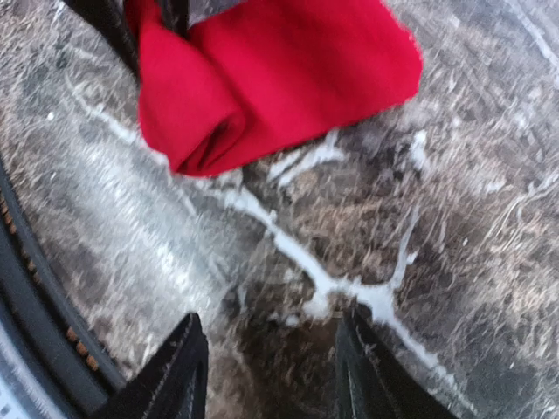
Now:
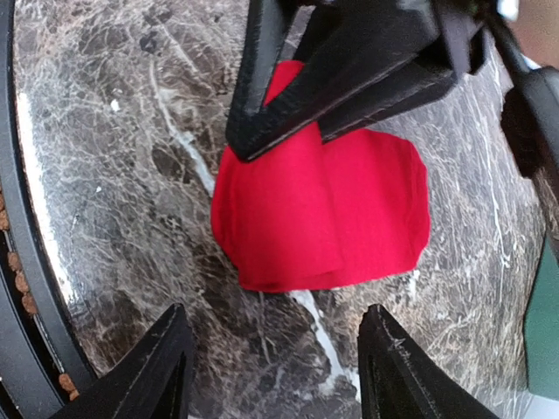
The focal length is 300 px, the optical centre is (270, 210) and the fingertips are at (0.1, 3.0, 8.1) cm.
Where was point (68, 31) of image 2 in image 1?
[15, 89]
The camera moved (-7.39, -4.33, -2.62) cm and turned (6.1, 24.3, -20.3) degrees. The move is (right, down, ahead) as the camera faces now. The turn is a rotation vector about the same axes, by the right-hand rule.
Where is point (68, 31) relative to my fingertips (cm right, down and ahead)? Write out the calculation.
Same point in image 1: (15, 89)
Lens distortion: too large to triangulate
Depth: about 9.3 cm
Right of the camera: about -8.8 cm
Down from the camera: about -7.8 cm
Offset = (right, down, depth) - fingertips = (-8.8, -7.8, 9.3) - (0.1, 3.0, 8.1) = (-8.9, -10.8, 1.2) cm
Would the fingertips close on that exact spot? no
